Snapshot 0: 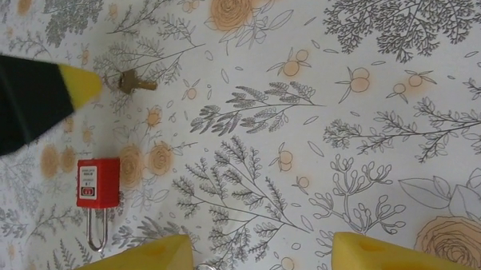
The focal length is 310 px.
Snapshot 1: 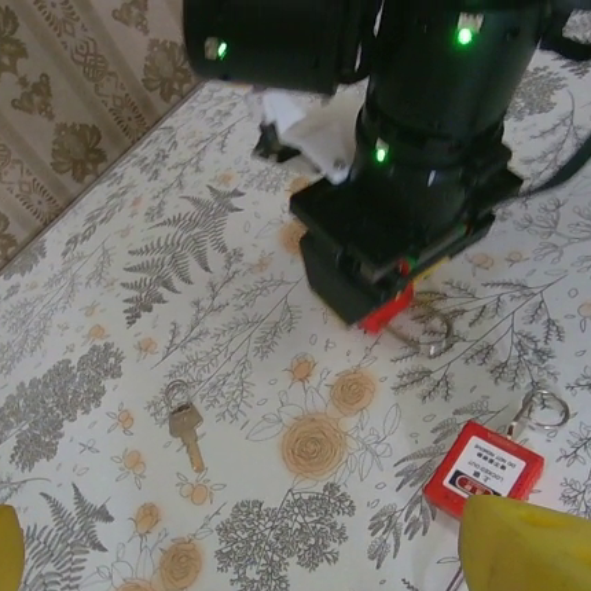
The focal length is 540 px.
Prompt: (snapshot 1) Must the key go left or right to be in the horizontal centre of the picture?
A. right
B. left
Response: A. right

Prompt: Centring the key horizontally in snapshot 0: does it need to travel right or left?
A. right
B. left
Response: A. right

